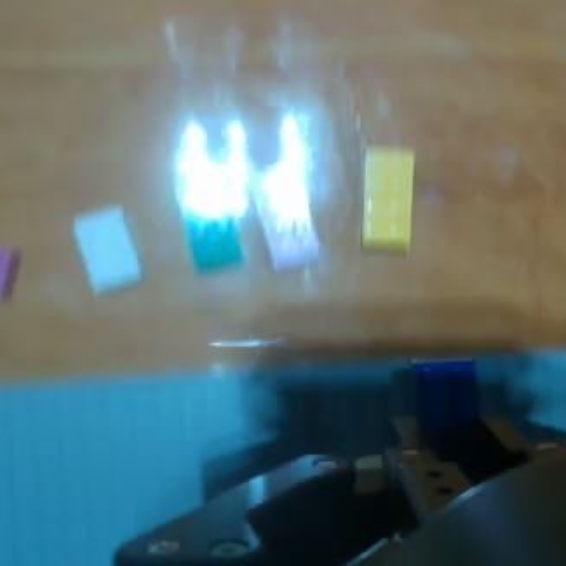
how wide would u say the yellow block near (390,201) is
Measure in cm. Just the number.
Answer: 1.6
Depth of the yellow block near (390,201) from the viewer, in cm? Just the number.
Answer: 26.3
